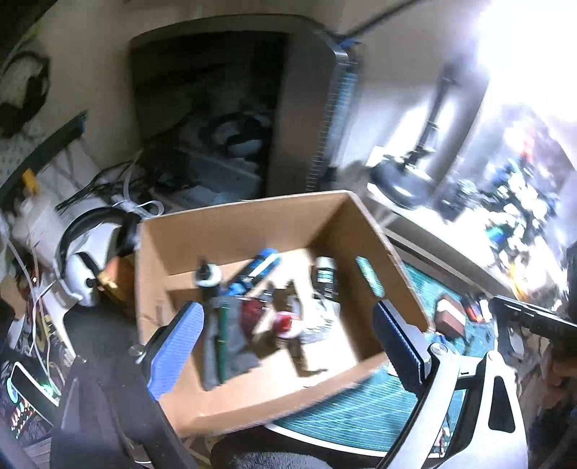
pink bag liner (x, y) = no pink bag liner in view
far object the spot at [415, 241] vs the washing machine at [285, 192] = not in frame
